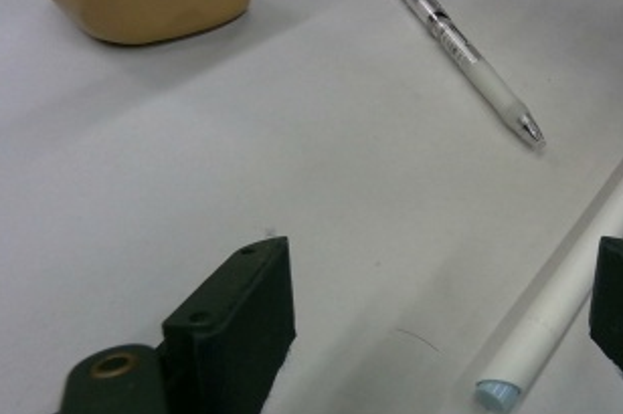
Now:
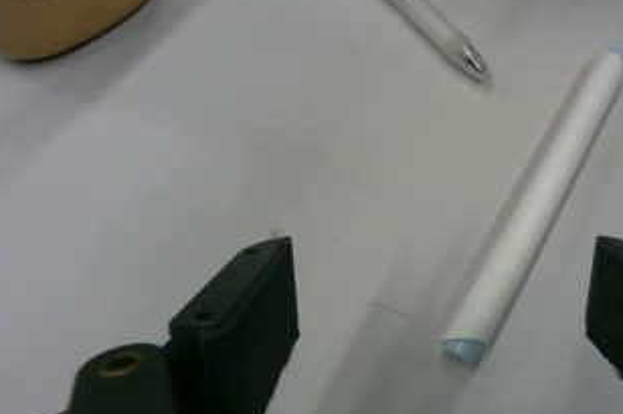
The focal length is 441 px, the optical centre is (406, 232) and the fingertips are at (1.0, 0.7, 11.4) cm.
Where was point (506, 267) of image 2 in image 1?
[549, 317]
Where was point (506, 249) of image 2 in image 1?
[549, 301]
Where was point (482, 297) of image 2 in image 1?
[523, 343]
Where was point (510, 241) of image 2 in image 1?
[553, 294]
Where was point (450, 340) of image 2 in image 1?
[486, 380]
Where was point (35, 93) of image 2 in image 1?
[112, 74]
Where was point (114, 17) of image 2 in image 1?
[204, 24]
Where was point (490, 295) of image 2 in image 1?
[532, 342]
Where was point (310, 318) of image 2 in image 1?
[335, 332]
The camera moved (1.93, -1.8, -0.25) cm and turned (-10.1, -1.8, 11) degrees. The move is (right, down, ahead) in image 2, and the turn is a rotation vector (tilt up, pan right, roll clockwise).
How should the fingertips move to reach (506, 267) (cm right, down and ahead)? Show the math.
Match in image 1: (549, 317)
Lens distortion: small
Without the rotation = (549, 317) rotated by (10.1, 1.8, -11) degrees = (569, 209)
Disparity in x = 569 − 506 = 63 px
Pixels from centre = 569 − 406 = 163 px
Depth = (focal length × move right − pixels from centre × move ahead) ÷ disparity = (441 × 1.93 − 163 × (-0.25)) ÷ 63 = (851.13 − (-40.75)) ÷ 63 = 891.88 ÷ 63 = 14.2 cm
Right of the camera = (x − centre x) × depth ÷ focal length = (506 − 406) × 14.2 ÷ 441 = 3.2 cm
Down from the camera = (y − centre y) × depth ÷ focal length = (267 − 232) × 14.2 ÷ 441 = 1.1 cm
From the fingertips = (right, down, depth) − fingertips = (3.2, 1.1, 14.2) − (1.0, 0.7, 11.4) = (2.2, 0.4, 2.8) cm
Would closing now pinch that exact spot? no
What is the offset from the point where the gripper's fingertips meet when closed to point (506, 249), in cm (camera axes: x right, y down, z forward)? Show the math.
Match in image 1: (549, 301)
Lens distortion: small
Without the rotation = (549, 301) rotated by (10.1, 1.8, -11) degrees = (567, 194)
Disparity in x = 567 − 506 = 61 px
Pixels from centre = 567 − 406 = 161 px
Depth = (focal length × move right − pixels from centre × move ahead) ÷ disparity = (441 × 1.93 − 161 × (-0.25)) ÷ 61 = (851.13 − (-40.25)) ÷ 61 = 891.38 ÷ 61 = 14.6 cm
Right of the camera = (x − centre x) × depth ÷ focal length = (506 − 406) × 14.6 ÷ 441 = 3.3 cm
Down from the camera = (y − centre y) × depth ÷ focal length = (249 − 232) × 14.6 ÷ 441 = 0.6 cm
From the fingertips = (right, down, depth) − fingertips = (3.3, 0.6, 14.6) − (1.0, 0.7, 11.4) = (2.3, -0.1, 3.2) cm
Would closing now pinch that exact spot? no
